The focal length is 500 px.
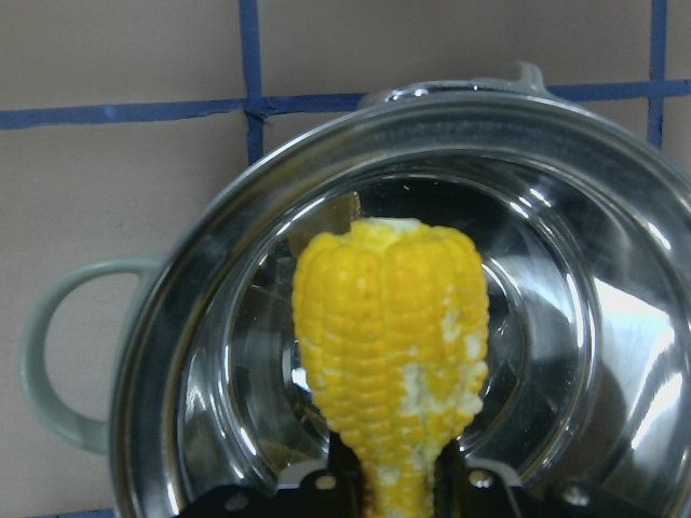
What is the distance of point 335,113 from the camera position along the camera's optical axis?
0.28m

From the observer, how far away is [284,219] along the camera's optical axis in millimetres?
179

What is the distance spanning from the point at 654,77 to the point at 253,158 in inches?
9.60

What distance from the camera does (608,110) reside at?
0.30 metres

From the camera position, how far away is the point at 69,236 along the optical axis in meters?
0.28

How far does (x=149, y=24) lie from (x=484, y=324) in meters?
0.25

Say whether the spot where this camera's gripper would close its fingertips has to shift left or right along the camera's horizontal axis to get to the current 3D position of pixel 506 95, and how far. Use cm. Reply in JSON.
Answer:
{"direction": "right", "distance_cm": 4.0}

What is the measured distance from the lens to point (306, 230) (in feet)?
0.66

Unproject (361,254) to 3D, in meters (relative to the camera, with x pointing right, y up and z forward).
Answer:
(0.003, 0.002, 0.120)

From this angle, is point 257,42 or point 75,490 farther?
point 75,490

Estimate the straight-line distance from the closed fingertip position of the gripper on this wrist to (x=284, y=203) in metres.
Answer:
0.08

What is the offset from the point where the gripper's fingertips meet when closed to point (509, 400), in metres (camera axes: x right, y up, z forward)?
(0.078, -0.021, 0.121)

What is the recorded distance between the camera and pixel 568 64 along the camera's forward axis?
0.962ft

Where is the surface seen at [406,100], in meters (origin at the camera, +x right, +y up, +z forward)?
(0.019, 0.052, 0.162)

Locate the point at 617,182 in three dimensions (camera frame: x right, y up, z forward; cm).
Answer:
(10.0, 2.9, 18.7)

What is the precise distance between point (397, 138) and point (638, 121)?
0.702 feet

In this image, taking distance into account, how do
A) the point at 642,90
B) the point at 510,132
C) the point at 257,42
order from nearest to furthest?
the point at 510,132
the point at 257,42
the point at 642,90

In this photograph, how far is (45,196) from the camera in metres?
0.28

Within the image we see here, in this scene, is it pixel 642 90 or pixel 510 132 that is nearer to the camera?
pixel 510 132

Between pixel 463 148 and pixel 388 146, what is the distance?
0.03 metres

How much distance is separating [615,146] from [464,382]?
110 millimetres

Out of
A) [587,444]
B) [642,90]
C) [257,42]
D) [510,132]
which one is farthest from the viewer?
[642,90]

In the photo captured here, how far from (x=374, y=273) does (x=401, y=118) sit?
0.07 m

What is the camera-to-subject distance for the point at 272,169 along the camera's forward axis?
0.523 ft

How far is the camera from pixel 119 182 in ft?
0.92

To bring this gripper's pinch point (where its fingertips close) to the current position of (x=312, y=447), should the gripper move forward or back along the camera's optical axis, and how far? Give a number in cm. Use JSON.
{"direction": "forward", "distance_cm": 10.0}

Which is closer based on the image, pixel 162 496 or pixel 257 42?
pixel 162 496
